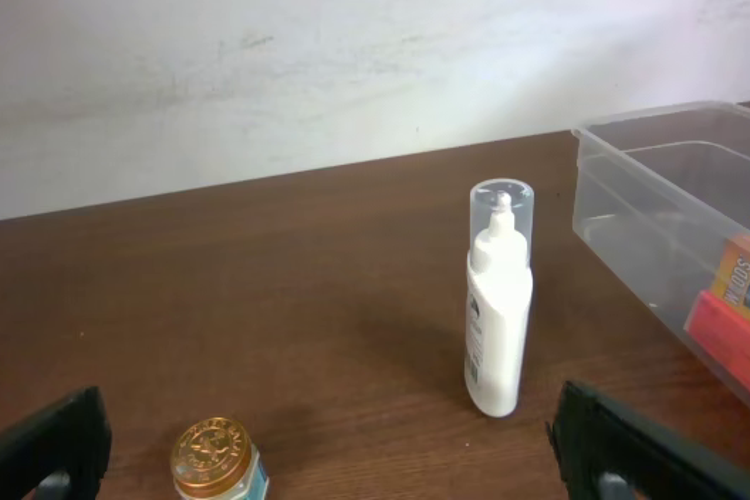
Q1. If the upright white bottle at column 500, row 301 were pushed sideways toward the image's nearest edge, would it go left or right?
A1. right

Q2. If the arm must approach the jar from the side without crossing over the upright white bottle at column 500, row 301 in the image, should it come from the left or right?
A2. left

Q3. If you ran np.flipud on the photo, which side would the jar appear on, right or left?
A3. left

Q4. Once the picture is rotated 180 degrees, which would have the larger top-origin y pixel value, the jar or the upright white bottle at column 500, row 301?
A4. the upright white bottle

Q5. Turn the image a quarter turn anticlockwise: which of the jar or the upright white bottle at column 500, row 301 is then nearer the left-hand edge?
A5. the upright white bottle

